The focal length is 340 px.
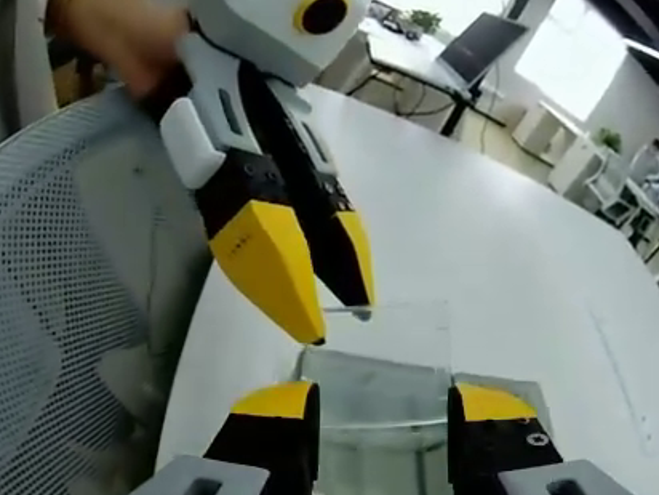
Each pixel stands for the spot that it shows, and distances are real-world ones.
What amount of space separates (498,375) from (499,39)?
31.12 inches

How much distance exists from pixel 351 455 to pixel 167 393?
0.139 m

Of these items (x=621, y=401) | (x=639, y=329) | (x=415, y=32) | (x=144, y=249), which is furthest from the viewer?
(x=415, y=32)

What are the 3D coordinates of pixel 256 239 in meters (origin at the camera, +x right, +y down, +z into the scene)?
(-0.023, -0.002, 0.106)

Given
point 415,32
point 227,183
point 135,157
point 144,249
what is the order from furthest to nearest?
point 415,32
point 144,249
point 135,157
point 227,183

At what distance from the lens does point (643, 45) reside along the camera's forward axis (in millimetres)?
2659

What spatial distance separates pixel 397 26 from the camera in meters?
2.481

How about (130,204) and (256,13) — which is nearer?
(256,13)

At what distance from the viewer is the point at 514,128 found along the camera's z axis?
4288 millimetres

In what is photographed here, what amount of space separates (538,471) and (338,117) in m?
0.622

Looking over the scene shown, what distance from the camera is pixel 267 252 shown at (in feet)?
0.349

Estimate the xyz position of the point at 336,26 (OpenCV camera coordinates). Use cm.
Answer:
(0.0, -10.3, 13.4)

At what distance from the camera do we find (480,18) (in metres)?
0.782

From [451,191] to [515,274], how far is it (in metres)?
0.187

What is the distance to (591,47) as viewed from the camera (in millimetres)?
3216

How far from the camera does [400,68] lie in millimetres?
682

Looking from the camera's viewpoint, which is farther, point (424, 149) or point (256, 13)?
point (424, 149)

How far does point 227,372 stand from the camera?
227 millimetres

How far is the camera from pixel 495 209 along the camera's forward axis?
0.563 metres

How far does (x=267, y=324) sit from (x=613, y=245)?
3.246 ft

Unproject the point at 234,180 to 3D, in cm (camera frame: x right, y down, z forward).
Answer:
(-3.1, -2.1, 10.6)

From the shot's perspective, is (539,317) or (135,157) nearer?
(135,157)

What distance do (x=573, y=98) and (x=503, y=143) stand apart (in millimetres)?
1701
